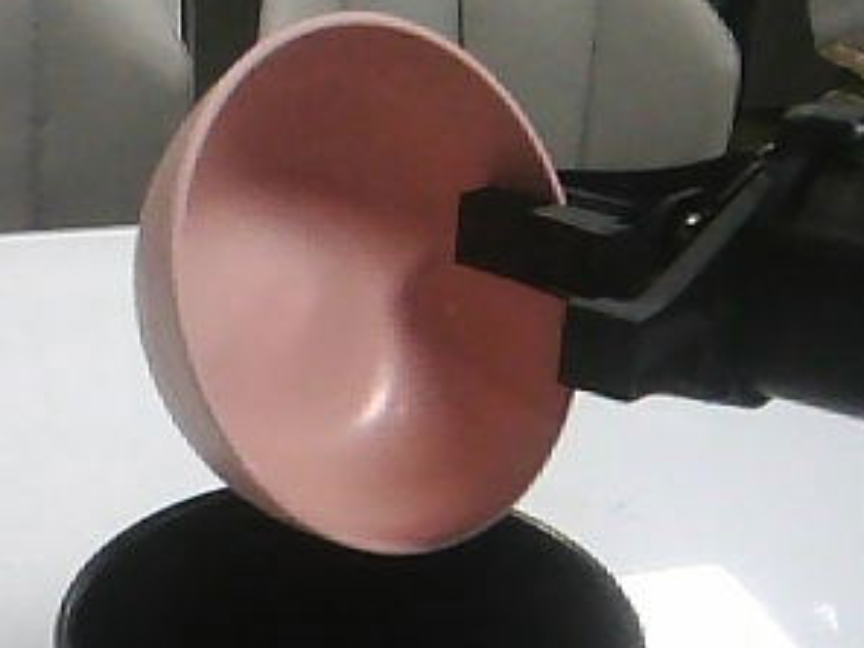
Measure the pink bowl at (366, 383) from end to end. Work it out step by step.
True size ≈ 12.8 cm
Edge pixels: (338, 15), (361, 546)
Size in pixels = √((361 − 338)² + (546 − 15)²) = 531 px
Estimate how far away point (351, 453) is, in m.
0.391
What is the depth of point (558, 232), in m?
0.365
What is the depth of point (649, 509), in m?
0.653
